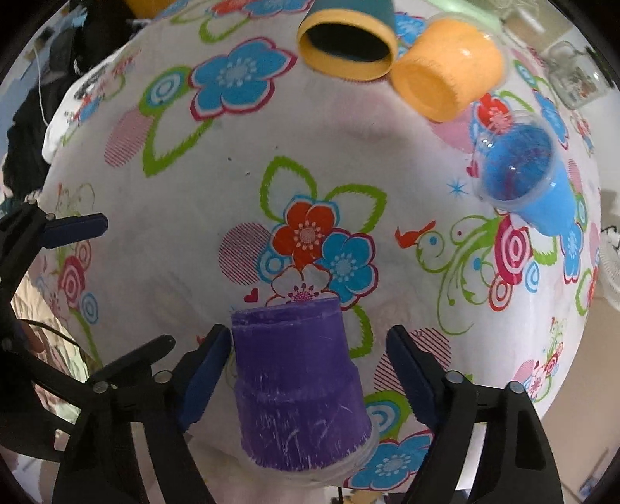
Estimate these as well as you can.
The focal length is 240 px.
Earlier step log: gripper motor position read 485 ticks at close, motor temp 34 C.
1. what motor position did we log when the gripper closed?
The logged gripper motor position was 485 ticks.
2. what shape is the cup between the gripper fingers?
It's a tapered cylinder, wider at one end than the other.
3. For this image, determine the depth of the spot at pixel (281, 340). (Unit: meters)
0.089 meters
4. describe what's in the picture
A black gripper is positioned around a purple cup on a flower-patterned tablecloth, with dark green, orange and blue cups toward the far side of the table.
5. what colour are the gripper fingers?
The gripper fingers are black.
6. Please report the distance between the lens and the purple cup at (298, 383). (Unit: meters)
0.084 meters
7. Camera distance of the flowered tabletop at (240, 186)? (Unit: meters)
0.139 meters
